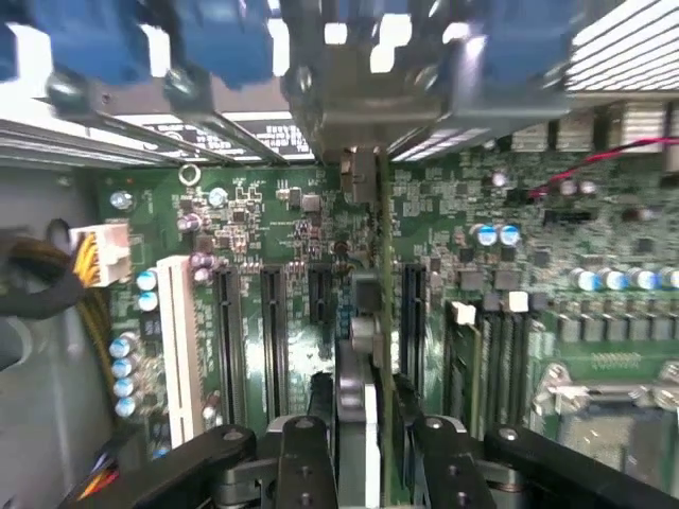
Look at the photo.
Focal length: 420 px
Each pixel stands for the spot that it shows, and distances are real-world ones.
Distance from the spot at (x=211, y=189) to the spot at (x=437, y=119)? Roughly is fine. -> 13 centimetres
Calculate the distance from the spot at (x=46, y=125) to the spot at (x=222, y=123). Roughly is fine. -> 4 centimetres
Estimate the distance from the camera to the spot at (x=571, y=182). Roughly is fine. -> 17 centimetres
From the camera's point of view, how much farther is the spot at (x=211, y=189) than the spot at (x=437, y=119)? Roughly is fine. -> 10 centimetres
